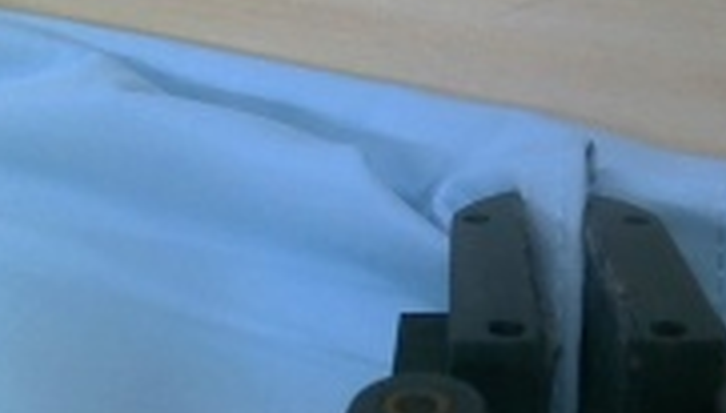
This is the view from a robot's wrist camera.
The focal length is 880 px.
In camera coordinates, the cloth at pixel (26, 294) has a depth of 5.3 inches.
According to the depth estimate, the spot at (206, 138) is 5.2 inches from the camera.
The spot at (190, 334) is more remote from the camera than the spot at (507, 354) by 1.7 inches.
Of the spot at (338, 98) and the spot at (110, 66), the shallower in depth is the spot at (338, 98).
